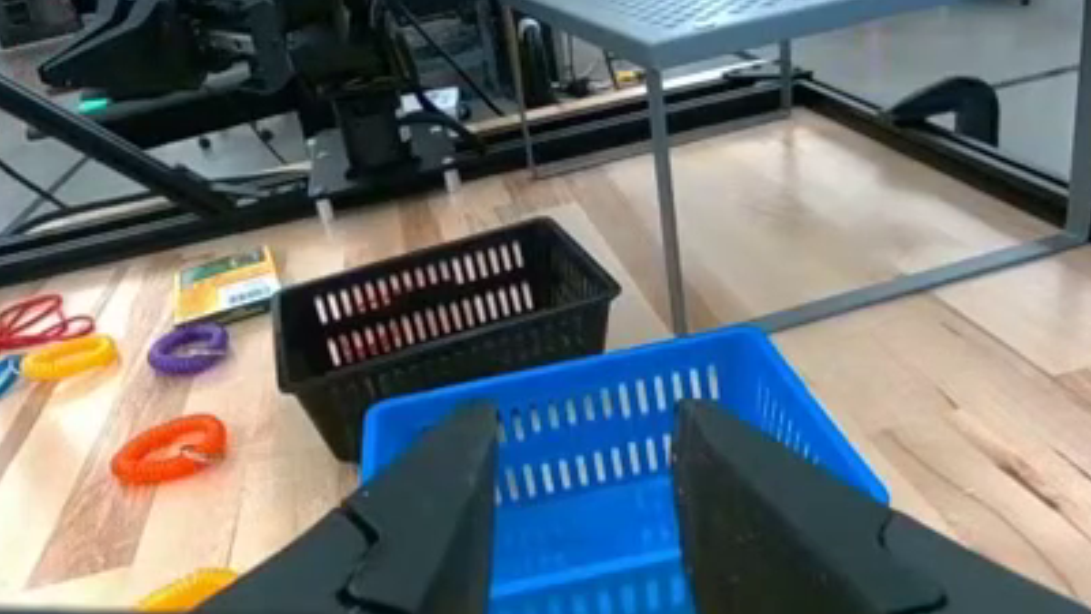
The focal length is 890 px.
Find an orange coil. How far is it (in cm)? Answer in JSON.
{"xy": [192, 432], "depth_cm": 45.1}
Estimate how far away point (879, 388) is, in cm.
38.6
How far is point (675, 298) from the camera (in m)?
0.43
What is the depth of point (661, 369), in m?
0.34
